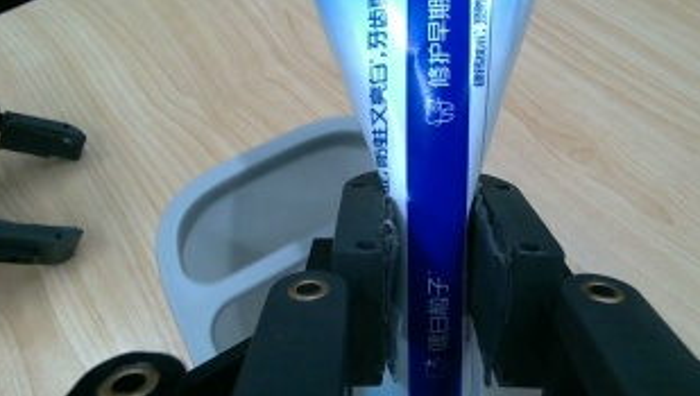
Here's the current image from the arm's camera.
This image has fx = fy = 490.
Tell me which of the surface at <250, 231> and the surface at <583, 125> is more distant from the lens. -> surface at <583, 125>
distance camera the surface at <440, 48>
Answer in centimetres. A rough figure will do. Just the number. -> 9
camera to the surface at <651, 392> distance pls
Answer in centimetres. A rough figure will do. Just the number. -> 5
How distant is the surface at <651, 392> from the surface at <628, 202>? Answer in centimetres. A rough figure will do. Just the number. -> 23
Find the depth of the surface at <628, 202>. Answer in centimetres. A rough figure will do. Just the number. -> 25
